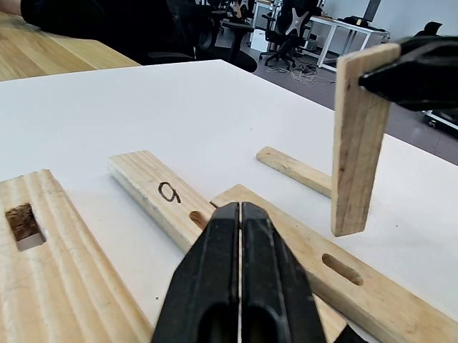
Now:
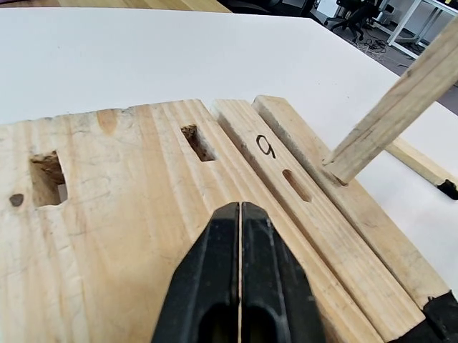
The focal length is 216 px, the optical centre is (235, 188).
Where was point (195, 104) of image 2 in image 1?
[38, 177]
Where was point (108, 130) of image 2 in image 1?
out of view
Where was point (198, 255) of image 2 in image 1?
on the gripper
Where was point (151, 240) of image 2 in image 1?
out of view
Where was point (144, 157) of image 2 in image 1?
out of view
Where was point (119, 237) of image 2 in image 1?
out of view
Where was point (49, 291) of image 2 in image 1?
out of view
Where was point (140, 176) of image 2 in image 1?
out of view
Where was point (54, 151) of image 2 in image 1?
out of view
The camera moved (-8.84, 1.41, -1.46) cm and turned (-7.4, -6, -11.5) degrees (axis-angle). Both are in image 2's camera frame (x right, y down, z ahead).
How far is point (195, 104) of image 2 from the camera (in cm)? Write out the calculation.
In image 1: (38, 177)
Lens distortion: small
Without the rotation = (38, 177) rotated by (7.4, 6, 11.5) degrees = (80, 116)
Disparity in x = 80 - 195 = -115 px
Pixels from centre = 80 - 235 = -155 px
Depth = (focal length * move right - pixels from centre * move ahead) / disparity = (216 * (-8.84) - (-155) * (-1.46)) / (-115) = (-1909.44 - 226.3) / (-115) = -2135.74 / (-115) = 18.6 cm
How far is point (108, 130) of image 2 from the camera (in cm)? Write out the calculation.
In image 1: out of view, so can't triangulate
Depth ~ 14.6 cm
